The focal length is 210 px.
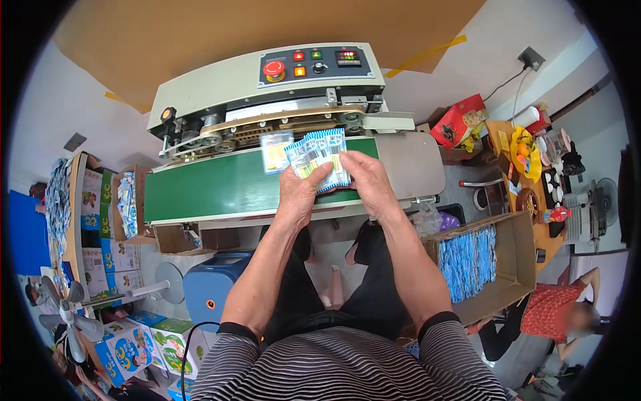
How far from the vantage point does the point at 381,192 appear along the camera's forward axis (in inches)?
12.56

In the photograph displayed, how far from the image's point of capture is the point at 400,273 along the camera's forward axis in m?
0.332

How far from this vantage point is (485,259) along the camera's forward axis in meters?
0.684

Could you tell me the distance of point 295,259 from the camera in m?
0.557

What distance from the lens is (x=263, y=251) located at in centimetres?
31.4

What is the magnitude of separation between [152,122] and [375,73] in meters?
0.514

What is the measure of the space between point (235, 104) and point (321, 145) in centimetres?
20.4

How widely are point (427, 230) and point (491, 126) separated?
571mm

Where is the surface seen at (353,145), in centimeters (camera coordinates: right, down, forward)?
(8.6, -14.6, 56.5)

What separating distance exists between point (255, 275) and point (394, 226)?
0.797ft

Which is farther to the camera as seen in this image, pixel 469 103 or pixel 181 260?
pixel 181 260

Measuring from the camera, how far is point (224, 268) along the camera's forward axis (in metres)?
0.664

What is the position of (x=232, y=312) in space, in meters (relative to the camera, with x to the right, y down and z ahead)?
(-0.152, 0.196, 0.280)

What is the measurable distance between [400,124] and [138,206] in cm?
111.0

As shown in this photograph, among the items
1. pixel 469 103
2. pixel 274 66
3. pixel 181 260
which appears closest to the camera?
pixel 274 66

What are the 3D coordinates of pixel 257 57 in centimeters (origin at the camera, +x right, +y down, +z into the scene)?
(-14.2, -30.3, 35.3)

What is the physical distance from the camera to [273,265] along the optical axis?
1.040 ft

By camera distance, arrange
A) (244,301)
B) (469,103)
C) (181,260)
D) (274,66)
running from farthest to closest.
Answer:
(181,260) > (469,103) > (274,66) > (244,301)

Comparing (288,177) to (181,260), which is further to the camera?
(181,260)

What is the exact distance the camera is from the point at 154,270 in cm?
94.1

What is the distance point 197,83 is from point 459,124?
3.533ft

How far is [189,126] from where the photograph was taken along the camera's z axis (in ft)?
1.178
